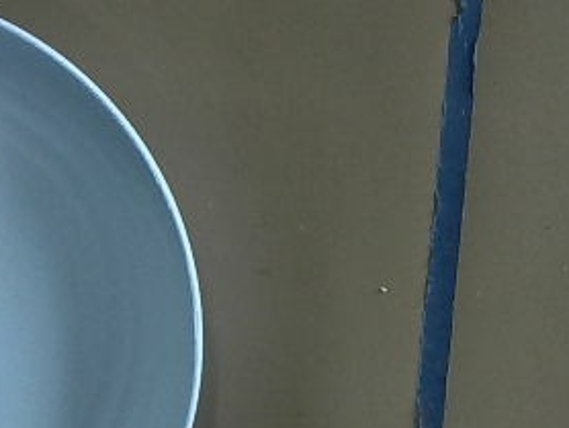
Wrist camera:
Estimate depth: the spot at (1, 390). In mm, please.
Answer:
350 mm.
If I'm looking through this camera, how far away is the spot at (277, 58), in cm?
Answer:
32.8 cm.
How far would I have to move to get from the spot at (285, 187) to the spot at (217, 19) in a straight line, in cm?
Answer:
6.3 cm.
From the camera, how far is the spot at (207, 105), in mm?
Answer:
333 mm.
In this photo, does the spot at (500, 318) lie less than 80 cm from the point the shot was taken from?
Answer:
Yep.
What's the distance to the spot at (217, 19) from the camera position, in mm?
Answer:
329 mm.
